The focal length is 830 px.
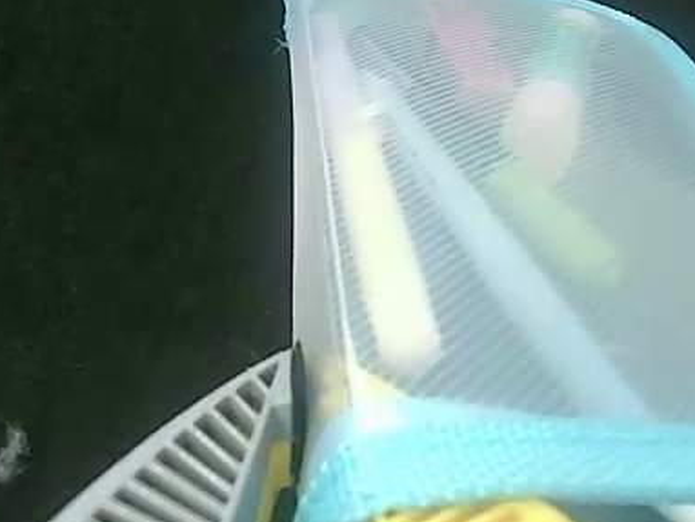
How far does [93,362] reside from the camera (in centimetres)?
22.0

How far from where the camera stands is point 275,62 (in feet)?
0.866

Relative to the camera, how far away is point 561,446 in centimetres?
9.9

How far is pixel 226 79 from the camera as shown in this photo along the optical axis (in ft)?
0.849

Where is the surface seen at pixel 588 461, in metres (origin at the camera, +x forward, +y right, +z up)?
(0.099, 0.029, -0.024)

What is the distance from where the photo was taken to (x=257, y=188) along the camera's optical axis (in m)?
0.247

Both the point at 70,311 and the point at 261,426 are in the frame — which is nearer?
the point at 261,426

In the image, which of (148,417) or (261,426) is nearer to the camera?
(261,426)

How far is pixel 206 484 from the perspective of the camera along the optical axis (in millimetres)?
102

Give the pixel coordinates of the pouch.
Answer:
(594, 291)

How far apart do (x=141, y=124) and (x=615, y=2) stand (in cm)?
17.8

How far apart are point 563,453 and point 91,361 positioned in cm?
15.2

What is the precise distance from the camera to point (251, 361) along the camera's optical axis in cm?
23.0

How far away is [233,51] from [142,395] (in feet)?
0.365

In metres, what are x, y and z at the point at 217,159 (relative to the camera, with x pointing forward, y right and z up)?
(0.248, -0.038, 0.030)

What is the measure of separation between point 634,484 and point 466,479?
22 millimetres

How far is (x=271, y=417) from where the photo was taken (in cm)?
11.9
